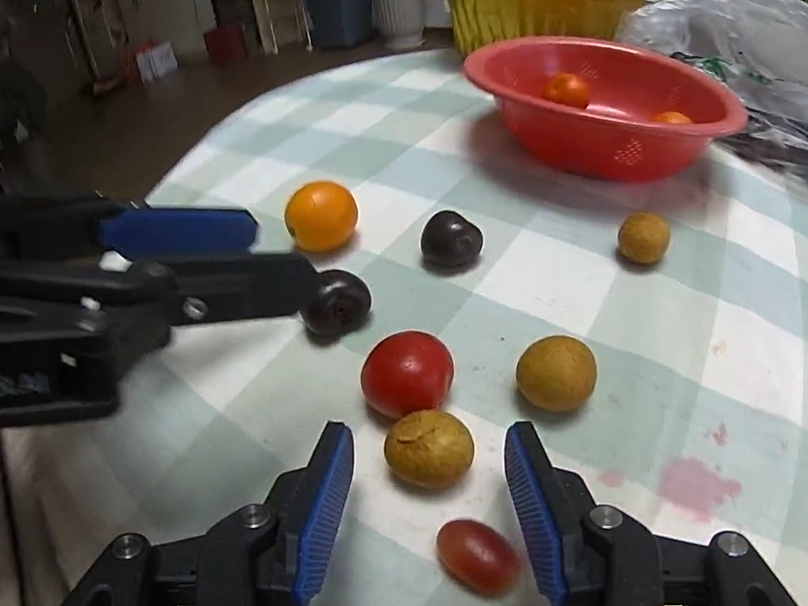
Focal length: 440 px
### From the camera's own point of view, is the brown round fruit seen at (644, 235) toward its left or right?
Right.

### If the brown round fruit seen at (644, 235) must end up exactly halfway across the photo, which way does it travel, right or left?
Left.

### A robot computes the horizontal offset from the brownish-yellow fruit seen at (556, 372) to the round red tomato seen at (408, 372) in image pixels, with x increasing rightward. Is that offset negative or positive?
Negative.

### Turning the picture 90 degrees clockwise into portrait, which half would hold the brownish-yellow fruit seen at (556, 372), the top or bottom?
Bottom.

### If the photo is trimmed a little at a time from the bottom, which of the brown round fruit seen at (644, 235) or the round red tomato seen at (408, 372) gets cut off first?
The round red tomato.

